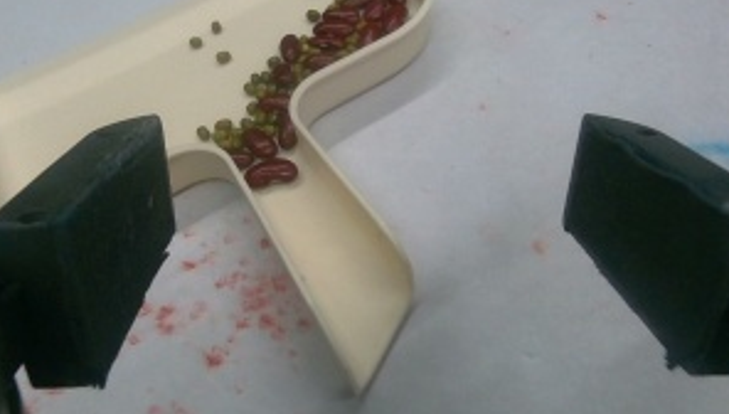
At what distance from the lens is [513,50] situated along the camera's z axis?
0.189m

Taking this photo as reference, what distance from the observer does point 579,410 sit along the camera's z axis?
126mm

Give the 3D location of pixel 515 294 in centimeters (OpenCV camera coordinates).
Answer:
(3.9, 2.3, 14.2)

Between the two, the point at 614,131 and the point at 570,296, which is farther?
the point at 570,296

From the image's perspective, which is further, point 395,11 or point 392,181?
point 395,11

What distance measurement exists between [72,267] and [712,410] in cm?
13.3

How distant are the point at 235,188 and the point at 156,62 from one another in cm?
7.6

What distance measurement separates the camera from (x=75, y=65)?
212mm

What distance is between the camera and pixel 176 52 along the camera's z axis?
20.9cm

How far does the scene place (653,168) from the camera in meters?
0.083

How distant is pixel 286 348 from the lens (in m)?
0.141

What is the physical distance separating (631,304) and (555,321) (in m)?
0.048

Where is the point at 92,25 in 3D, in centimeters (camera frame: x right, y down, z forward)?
(-12.0, -8.0, 22.6)

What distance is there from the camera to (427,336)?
0.138 meters

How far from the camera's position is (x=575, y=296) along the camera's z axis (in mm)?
140

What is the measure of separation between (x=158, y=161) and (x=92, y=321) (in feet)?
0.112

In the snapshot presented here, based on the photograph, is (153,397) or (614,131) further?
(153,397)

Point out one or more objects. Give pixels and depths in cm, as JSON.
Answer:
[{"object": "dustpan", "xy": [104, 97], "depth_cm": 19.9}]
